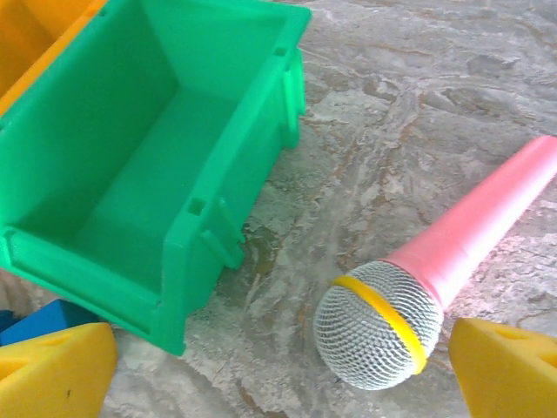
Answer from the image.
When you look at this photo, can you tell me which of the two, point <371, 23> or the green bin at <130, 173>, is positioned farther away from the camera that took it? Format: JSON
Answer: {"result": "point <371, 23>"}
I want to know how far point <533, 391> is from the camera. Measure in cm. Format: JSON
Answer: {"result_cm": 6.5}
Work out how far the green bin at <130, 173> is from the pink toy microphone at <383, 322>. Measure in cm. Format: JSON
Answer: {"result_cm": 18.9}
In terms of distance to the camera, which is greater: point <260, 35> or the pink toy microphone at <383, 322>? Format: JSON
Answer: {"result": "point <260, 35>"}
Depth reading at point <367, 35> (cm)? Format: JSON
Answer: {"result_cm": 27.3}
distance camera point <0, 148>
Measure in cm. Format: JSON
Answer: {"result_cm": 16.1}
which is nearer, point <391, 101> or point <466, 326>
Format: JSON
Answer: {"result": "point <466, 326>"}
